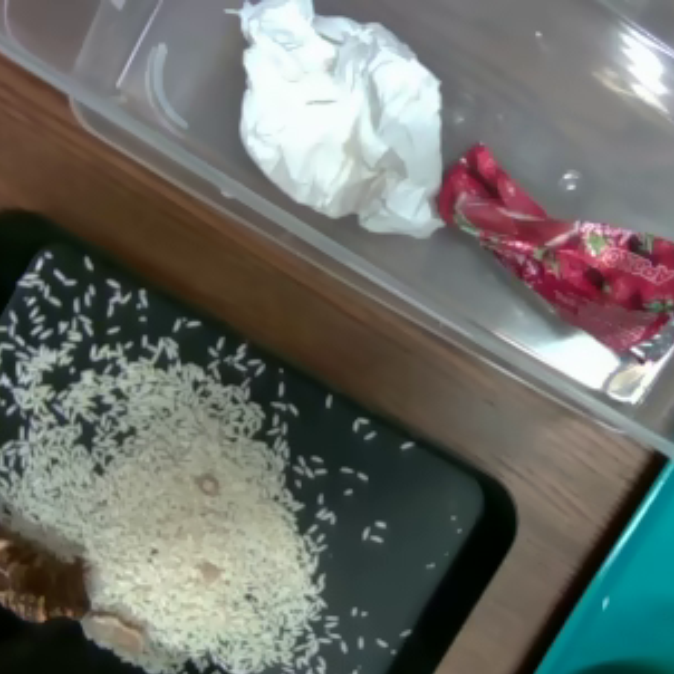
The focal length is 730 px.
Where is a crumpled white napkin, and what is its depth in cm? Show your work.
Location: (333, 117)
Edges: (239, 121), (440, 117)
Size in pixels = sqrt((440 - 239)^2 + (121 - 117)^2) = 201 px
Real size: about 8.6 cm
Distance from the camera = focal length * real size / size in pixels = 730 * 8.6 / 201 = 31.2 cm
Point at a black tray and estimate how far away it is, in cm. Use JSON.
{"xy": [440, 503], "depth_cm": 36.2}
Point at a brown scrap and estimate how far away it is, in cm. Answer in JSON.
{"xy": [18, 567], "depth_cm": 33.3}
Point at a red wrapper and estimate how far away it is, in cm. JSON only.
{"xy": [585, 255], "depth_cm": 31.5}
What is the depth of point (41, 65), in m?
0.239
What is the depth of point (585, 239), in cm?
31.4
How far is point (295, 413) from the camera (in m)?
0.352
